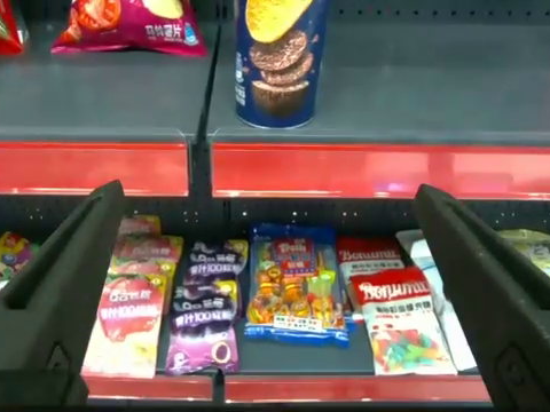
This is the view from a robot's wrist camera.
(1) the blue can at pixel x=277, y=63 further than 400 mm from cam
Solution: no
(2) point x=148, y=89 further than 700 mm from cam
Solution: no
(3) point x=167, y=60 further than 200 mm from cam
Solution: yes
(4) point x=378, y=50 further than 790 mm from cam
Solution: no
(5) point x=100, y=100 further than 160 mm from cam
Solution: yes
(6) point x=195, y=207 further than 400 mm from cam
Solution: yes
